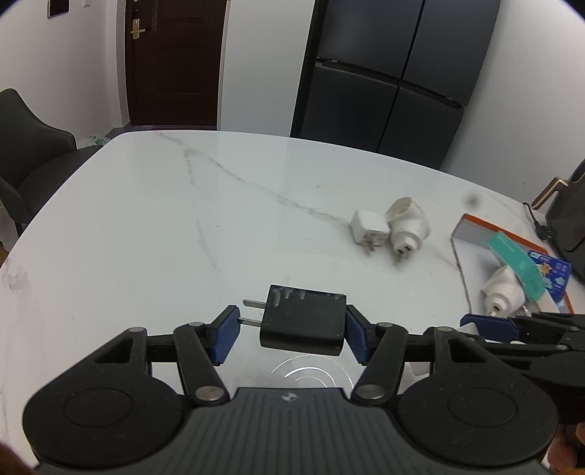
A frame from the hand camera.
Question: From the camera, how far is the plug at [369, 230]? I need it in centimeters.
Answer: 31.0

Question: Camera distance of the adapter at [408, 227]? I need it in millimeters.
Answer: 307

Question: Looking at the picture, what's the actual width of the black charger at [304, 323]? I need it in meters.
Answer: 0.041

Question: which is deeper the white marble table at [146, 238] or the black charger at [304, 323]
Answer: white marble table

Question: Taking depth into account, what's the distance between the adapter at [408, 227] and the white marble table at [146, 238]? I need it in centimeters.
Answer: 30.7

